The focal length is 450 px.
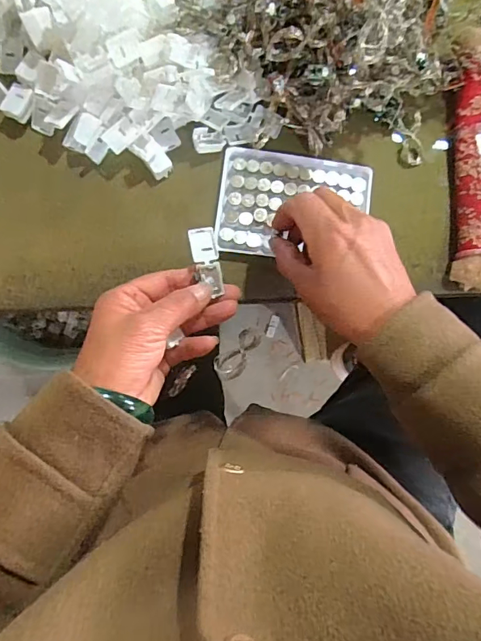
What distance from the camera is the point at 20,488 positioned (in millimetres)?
255

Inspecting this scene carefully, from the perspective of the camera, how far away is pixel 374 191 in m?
0.399

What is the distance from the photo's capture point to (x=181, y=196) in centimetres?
38.4

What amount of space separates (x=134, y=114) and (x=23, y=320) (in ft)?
2.093

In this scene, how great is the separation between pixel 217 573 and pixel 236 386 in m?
0.856

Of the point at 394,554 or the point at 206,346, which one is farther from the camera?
the point at 206,346

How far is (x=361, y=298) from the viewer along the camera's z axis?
293 mm

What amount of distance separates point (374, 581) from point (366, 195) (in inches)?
11.69

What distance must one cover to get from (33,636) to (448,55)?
0.493m

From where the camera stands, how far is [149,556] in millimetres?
230

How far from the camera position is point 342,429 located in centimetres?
51.2

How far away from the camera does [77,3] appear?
13.35 inches

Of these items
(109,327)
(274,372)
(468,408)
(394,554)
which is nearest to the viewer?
(394,554)

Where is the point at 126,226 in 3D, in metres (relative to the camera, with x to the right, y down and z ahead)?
(-0.097, -0.080, 0.381)

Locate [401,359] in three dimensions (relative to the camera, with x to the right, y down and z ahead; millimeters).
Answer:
(102, 25, 284)

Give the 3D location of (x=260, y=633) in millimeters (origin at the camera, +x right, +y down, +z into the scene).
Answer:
(8, 131, 188)

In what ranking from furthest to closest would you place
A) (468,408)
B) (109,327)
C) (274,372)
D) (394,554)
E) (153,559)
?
(274,372), (109,327), (468,408), (153,559), (394,554)

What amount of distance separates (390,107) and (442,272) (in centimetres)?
15.3

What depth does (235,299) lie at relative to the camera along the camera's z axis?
340mm

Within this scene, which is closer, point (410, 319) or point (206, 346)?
point (410, 319)

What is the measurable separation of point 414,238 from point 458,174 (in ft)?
0.220

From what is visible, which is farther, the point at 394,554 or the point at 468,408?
the point at 468,408

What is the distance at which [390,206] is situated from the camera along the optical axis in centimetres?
39.5
